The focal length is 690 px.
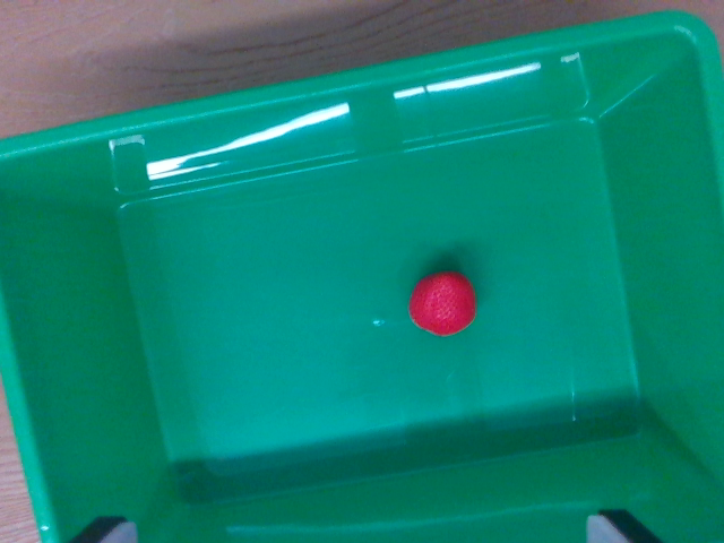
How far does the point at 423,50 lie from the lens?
0.540 metres

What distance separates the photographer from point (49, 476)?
1.430 feet

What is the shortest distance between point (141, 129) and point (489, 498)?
14.15 inches

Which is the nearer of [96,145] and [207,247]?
[96,145]

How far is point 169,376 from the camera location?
574mm

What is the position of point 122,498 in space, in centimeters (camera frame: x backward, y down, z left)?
(-50.6, 16.0, 17.7)

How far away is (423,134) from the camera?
52.6 centimetres

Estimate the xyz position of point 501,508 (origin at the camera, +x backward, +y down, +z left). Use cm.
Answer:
(-51.3, 17.0, -10.0)

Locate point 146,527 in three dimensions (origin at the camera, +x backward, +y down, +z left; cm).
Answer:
(-52.6, 18.8, 16.6)

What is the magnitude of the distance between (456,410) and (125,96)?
0.368 metres

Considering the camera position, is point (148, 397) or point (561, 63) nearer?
point (561, 63)

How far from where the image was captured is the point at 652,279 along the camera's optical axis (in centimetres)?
50.5

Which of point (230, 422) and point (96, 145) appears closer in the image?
point (96, 145)

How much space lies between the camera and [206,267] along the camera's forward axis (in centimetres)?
56.2

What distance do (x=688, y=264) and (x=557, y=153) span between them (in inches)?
5.45

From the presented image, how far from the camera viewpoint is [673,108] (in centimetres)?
42.7

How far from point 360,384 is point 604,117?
281 mm

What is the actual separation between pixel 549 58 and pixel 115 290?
0.360m

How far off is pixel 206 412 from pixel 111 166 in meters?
0.222

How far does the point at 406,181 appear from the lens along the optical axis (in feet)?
1.796

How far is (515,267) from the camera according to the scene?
1.808ft
